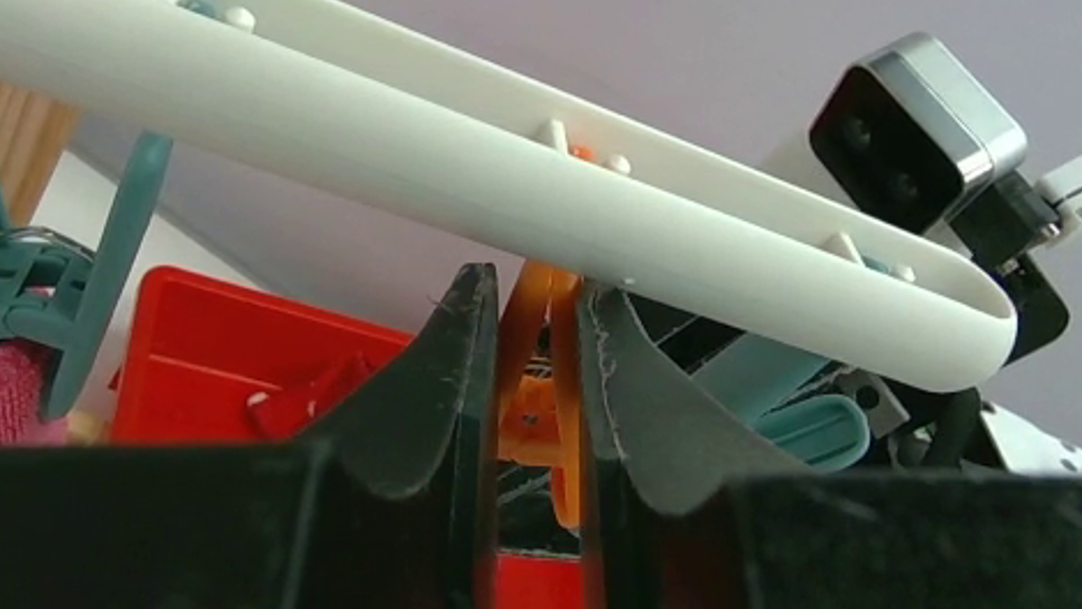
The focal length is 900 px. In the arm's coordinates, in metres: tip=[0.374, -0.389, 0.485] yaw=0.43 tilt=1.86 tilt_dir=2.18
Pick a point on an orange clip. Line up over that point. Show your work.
Orange clip: pixel (554, 391)
Where the gripper would land: (536, 288)
Offset right in the picture ≈ 0.004 m
Offset up in the picture ≈ -0.020 m
Picture right, in the arm's axes = (cos(yaw), sin(yaw)) = (cos(0.43), sin(0.43)) = (0.909, 0.417)
Picture up, in the arm's axes = (-sin(yaw), cos(yaw)) = (-0.417, 0.909)
Move = offset right × picture right + offset up × picture up = 0.004 × (0.909, 0.417) + (-0.020) × (-0.417, 0.909) = (0.012, -0.017) m
Goal = tip + move = (0.374, -0.389) + (0.012, -0.017) = (0.386, -0.406) m
Distance to move = √(0.012² + (-0.017)²) = 0.021 m
Lined up already (within 0.02 m)? 0.021 ≥ 0.02, so no
